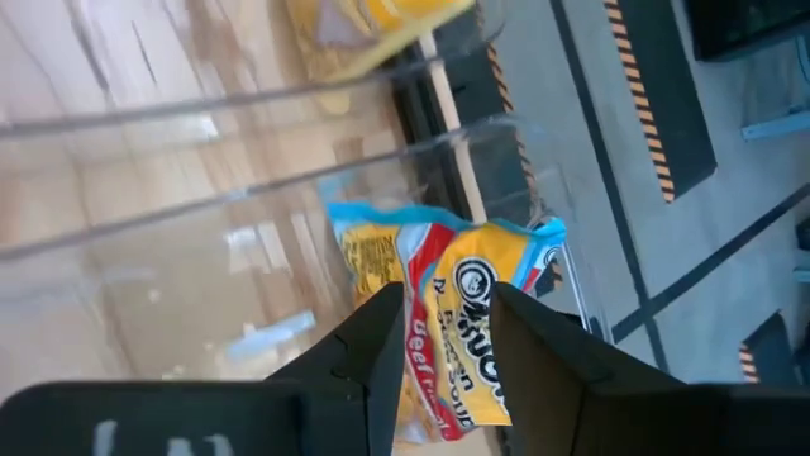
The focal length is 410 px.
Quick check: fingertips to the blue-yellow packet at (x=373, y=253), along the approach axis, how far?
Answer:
Something like 8.9cm.
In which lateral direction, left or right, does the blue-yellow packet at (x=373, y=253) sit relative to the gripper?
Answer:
Left, that's it.
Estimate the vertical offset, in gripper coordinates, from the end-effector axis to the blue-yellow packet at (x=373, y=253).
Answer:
Move the gripper 2.6cm down.
